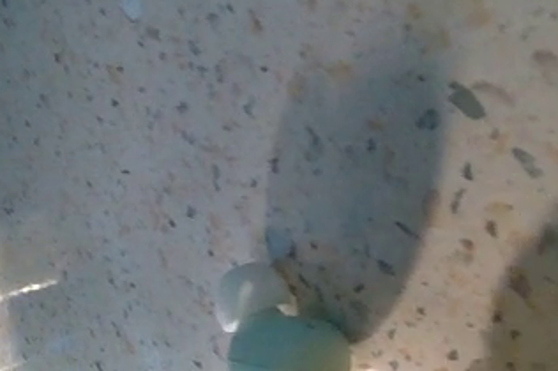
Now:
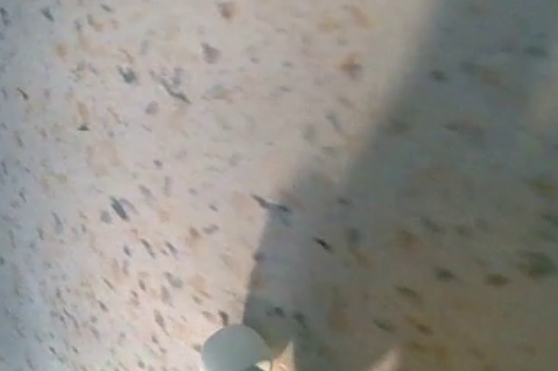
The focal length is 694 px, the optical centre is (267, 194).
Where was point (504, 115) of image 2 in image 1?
out of view
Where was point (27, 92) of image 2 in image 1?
out of view
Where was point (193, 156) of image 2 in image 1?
out of view
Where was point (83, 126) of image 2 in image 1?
out of view
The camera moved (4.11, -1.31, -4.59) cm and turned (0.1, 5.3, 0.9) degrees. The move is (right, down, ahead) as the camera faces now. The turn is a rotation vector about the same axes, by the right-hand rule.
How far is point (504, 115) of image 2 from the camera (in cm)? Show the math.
Same point in image 1: out of view, so can't triangulate
Depth ≈ 6.6 cm
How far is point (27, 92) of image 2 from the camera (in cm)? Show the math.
Same point in image 1: out of view, so can't triangulate
Depth ≈ 13.6 cm
